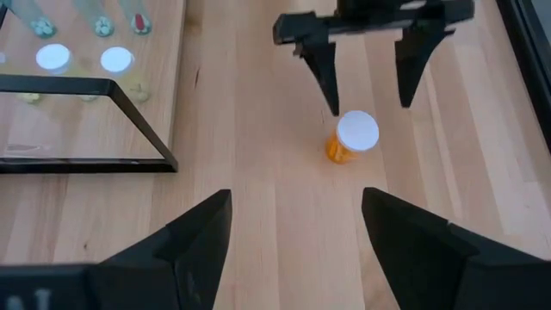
* **forward gap from fingertips along the gripper's pointing direction to the small orange medicine bottle @ (355,137):** 19 centimetres
* **the small orange medicine bottle @ (355,137) side relative to gripper (left/right):** Right
